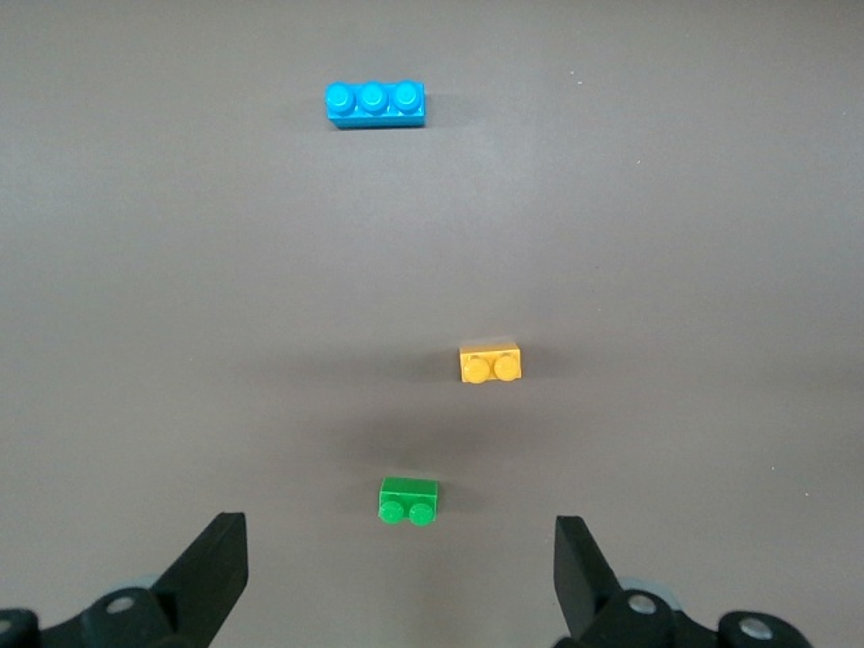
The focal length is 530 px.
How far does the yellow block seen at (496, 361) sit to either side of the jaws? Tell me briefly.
7.1 cm right, more or less.
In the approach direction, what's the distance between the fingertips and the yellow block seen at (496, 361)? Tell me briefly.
About 37.6 cm along the axis.
